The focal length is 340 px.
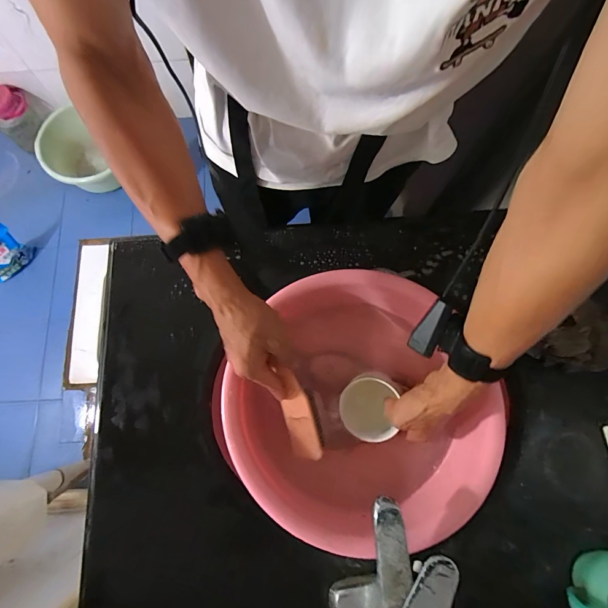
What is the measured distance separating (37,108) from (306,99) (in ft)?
5.073

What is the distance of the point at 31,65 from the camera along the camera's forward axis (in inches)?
43.39

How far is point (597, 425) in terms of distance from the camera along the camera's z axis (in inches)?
17.88

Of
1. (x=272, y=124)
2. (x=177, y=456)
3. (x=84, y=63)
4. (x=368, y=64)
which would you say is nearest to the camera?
(x=368, y=64)

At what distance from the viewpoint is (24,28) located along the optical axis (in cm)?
102.0

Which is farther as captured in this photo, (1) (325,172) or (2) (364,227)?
(2) (364,227)

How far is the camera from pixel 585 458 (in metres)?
0.448

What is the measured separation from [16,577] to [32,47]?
4.836 ft

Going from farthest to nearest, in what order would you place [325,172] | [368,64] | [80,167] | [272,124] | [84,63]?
[80,167] > [325,172] > [272,124] > [84,63] > [368,64]

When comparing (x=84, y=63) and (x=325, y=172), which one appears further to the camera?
(x=325, y=172)

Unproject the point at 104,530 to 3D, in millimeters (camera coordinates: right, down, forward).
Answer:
(-254, 286, 412)

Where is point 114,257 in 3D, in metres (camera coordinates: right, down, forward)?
(-0.285, -0.070, 0.486)

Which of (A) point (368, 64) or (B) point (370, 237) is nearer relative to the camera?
(A) point (368, 64)

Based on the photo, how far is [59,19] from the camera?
0.226 meters

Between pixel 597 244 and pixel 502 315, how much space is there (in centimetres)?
8.7

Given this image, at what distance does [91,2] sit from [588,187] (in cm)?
35.9

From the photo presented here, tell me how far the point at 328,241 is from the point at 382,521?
0.351m

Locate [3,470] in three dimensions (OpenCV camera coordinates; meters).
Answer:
(-0.984, 0.545, 1.037)

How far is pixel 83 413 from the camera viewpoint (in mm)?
1163

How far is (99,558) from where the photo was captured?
0.400m

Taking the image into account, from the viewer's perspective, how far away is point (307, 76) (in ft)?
0.875

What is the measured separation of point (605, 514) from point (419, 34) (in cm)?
53.8

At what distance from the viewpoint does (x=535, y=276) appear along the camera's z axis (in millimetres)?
285
